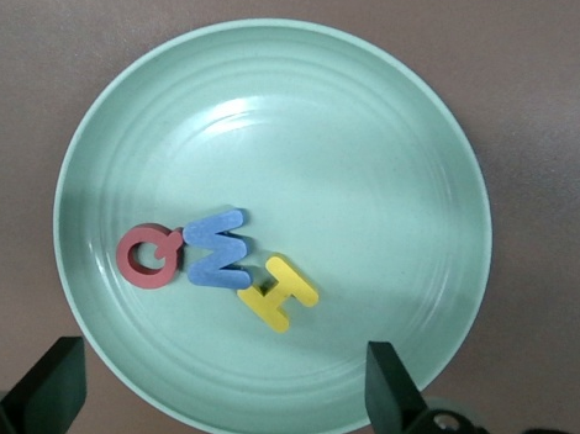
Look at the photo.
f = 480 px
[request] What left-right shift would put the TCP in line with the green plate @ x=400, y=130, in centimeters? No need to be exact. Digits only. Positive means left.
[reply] -8
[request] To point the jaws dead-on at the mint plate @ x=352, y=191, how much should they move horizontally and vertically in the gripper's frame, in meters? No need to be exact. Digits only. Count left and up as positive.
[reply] -0.06, 0.05
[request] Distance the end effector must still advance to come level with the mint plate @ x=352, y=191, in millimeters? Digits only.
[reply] 72
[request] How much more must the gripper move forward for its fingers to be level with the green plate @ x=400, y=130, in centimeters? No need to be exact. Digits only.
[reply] 6
